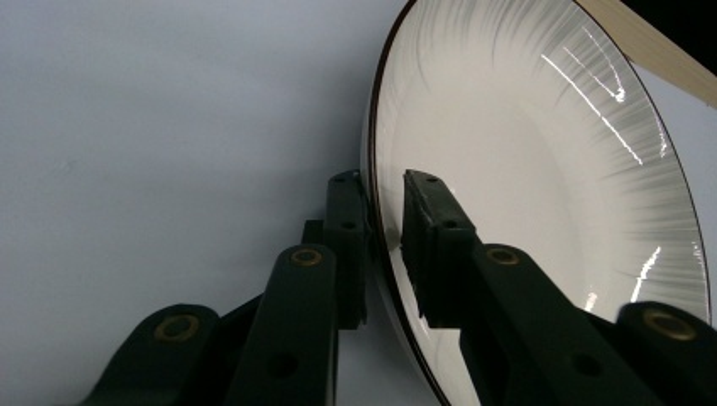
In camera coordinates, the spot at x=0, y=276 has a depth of 0.071 m.
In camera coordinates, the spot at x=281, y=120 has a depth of 0.110 m.
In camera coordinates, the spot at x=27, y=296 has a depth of 0.072 m.
